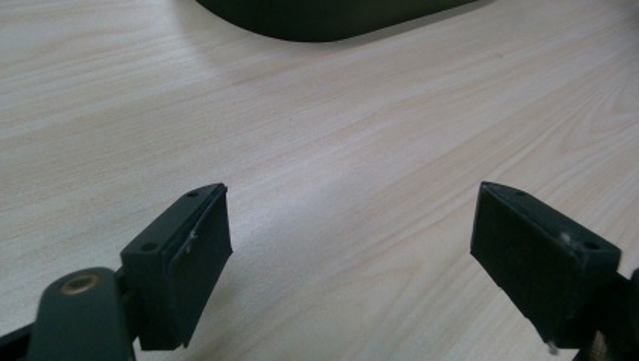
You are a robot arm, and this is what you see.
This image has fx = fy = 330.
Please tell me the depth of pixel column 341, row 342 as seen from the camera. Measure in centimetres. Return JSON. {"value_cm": 12.3}
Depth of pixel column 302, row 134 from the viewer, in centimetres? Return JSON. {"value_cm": 16.1}
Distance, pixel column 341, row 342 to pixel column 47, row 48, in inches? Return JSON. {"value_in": 7.1}
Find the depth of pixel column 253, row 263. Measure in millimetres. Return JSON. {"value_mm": 128}
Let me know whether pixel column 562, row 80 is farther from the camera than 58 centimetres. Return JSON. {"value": false}
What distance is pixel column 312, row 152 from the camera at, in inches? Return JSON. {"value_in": 6.2}
